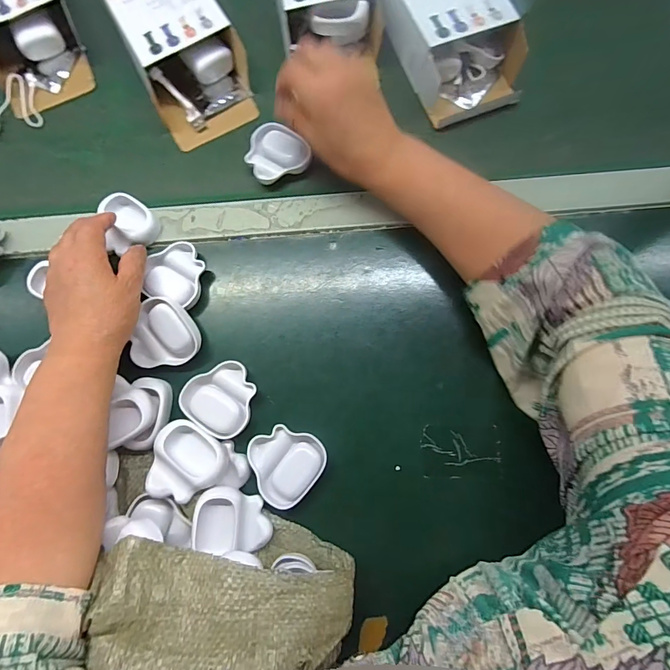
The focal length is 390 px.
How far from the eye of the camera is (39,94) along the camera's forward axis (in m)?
0.428

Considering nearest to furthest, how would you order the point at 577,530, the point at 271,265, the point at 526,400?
the point at 577,530
the point at 526,400
the point at 271,265

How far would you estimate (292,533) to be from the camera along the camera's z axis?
32.8 centimetres

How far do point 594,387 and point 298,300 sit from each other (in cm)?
24.4

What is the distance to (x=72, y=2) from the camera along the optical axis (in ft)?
1.518

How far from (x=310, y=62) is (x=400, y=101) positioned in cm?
14.5

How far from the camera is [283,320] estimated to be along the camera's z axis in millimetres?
366

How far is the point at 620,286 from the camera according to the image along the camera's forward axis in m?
0.272

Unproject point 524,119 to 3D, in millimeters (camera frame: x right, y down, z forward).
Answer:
(197, -224, 402)

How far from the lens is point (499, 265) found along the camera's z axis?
0.311m

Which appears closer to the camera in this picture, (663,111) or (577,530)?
(577,530)

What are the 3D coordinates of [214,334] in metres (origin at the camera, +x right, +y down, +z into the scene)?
(-0.115, 0.000, 0.368)

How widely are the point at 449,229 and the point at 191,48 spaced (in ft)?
1.035

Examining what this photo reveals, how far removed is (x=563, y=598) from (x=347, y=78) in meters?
0.380

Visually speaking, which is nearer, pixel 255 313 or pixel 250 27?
pixel 255 313

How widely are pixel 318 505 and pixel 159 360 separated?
0.193 meters

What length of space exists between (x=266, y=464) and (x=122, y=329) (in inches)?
6.41

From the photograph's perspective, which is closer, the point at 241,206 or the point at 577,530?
the point at 577,530

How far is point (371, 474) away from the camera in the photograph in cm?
33.7

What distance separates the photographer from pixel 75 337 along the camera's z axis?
11.28 inches

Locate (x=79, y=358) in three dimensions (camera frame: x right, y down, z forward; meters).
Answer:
(-0.186, 0.017, 0.283)

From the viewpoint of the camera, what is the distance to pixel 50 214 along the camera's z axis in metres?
0.401

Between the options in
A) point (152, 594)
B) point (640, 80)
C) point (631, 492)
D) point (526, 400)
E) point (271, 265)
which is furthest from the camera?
point (640, 80)
